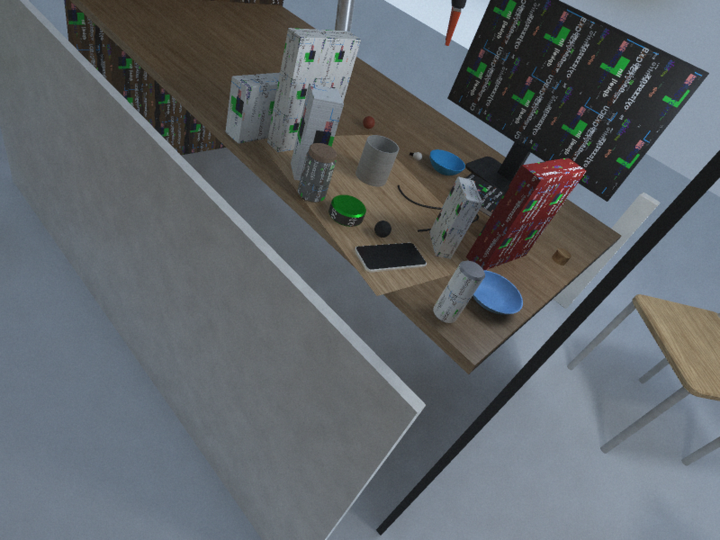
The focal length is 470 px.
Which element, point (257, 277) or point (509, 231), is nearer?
point (257, 277)

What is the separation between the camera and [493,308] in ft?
3.366

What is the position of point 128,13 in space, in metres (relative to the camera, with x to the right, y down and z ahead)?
(-0.791, -0.874, 1.591)

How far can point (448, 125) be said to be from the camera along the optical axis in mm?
1724

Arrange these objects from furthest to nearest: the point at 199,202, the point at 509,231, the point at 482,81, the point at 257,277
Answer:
the point at 482,81
the point at 509,231
the point at 199,202
the point at 257,277

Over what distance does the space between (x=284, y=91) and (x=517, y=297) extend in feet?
2.416

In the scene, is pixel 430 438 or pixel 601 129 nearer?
pixel 601 129

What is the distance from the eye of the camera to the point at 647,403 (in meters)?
2.041

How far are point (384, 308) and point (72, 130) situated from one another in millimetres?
1265

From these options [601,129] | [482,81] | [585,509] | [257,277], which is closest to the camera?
[257,277]

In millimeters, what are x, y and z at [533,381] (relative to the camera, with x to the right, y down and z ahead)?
(719, 461, 1933)

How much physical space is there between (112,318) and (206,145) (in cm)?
119.4

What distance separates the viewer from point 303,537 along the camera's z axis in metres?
1.029

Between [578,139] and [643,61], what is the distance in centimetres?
23.7

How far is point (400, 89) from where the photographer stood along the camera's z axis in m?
1.845

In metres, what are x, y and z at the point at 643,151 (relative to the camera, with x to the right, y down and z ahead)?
(0.745, -0.311, 1.223)

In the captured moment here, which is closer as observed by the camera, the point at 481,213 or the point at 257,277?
the point at 257,277

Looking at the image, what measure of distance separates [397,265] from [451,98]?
2.590 feet

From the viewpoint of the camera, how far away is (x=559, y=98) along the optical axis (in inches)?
51.91

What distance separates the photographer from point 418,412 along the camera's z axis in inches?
25.17

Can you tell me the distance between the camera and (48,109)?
1.276 m

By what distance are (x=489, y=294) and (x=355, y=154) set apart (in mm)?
578

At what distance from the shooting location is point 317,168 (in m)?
1.049
